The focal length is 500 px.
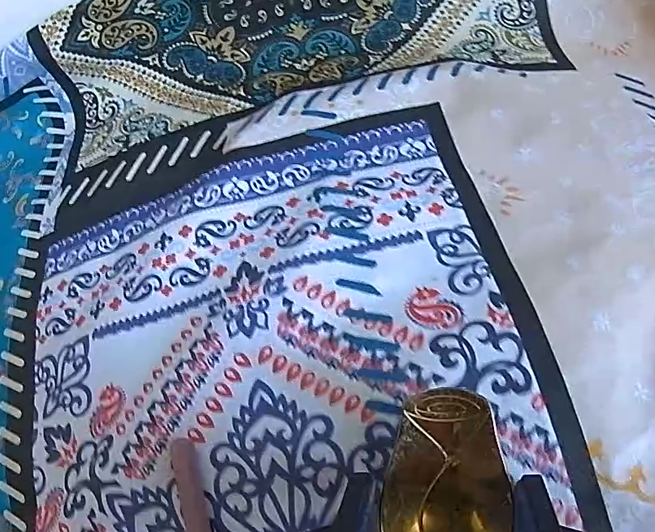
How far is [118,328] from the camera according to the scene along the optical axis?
162mm

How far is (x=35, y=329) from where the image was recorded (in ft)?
0.56

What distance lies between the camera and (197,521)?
123 mm

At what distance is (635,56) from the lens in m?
0.21

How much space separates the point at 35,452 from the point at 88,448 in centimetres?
2.6

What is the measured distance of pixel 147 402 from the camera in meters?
0.14

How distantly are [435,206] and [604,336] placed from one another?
7.0 cm

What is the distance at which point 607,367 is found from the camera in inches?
4.84

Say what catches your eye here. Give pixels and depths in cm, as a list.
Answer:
- gold spoon (448,477): 10.4 cm
- patterned cloth (611,209): 15.4 cm

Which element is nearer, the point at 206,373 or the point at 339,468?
the point at 339,468

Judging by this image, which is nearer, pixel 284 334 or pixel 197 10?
pixel 284 334

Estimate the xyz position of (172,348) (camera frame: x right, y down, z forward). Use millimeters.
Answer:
(-51, 24, 155)

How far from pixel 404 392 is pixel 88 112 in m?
0.22

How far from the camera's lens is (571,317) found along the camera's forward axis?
133mm

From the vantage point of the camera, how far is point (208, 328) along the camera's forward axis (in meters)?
0.15

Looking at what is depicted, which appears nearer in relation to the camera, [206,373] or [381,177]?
[206,373]

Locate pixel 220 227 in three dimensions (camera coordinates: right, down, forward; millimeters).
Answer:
(-39, -14, 178)

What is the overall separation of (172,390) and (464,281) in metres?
0.10
